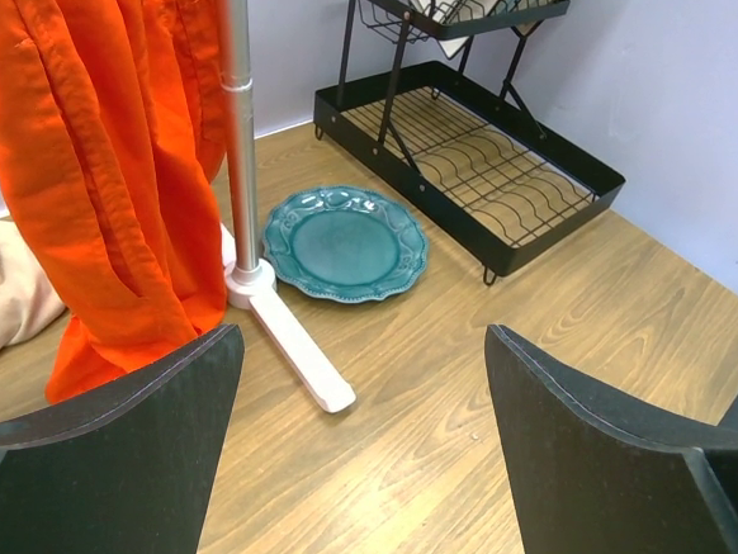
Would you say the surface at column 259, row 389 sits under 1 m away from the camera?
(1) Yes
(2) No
(1) Yes

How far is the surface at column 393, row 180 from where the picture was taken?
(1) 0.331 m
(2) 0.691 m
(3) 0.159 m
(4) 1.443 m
(2) 0.691 m

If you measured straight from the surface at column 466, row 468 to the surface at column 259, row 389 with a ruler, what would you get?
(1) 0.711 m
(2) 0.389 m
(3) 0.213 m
(3) 0.213 m

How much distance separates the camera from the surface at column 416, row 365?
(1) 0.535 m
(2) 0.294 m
(1) 0.535 m

